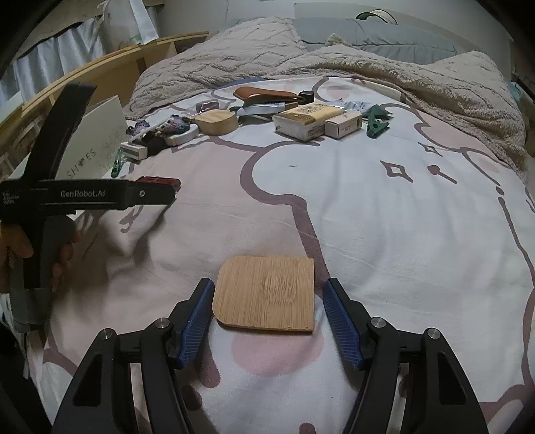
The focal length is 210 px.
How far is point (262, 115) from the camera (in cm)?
26.2
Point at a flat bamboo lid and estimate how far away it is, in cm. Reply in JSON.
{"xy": [266, 294], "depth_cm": 10.2}
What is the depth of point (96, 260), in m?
0.14
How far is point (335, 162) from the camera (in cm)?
17.6
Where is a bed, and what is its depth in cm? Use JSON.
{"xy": [385, 207], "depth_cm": 13.3}
